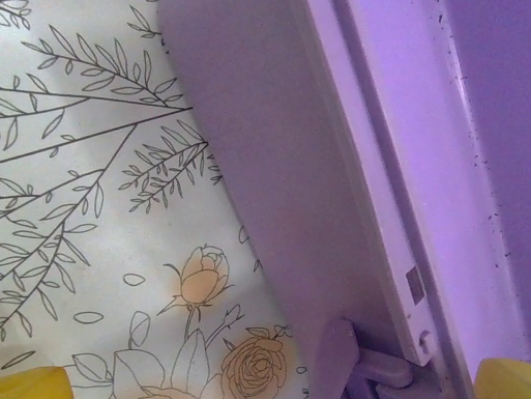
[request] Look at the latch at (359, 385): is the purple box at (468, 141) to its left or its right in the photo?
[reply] Right
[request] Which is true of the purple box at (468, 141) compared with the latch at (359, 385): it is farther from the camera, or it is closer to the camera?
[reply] Farther
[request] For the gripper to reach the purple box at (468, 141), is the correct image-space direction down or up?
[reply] Up
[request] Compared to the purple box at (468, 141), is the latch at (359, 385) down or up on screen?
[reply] Down
